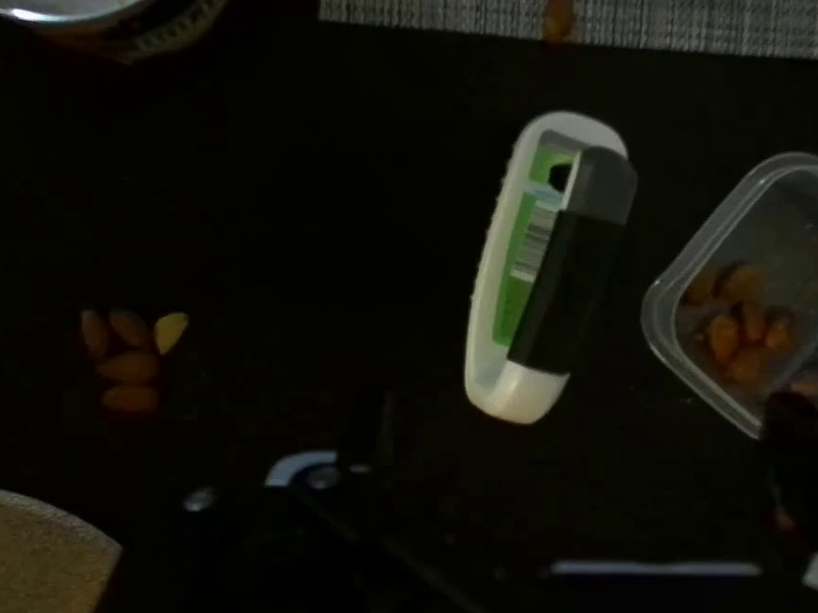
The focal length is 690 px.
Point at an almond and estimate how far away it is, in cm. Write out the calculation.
Location: (131, 367)
Endpoints: (97, 367), (159, 367)
Apparent span = 159 - 97 = 62 px
Actual span ~ 2.1 cm
Distance = focal length * actual span / apparent span = 690 * 2.1 / 62 = 23.4 cm
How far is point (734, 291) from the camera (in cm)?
27.2
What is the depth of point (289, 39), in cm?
23.0
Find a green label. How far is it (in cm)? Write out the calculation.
Location: (540, 195)
Endpoints: (497, 344), (559, 137)
Apparent span = sqrt((559 - 497)**2 + (344 - 137)**2) = 216 px
Actual span ~ 7.0 cm
Distance = focal length * actual span / apparent span = 690 * 7.0 / 216 = 22.4 cm
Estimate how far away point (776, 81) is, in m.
0.261
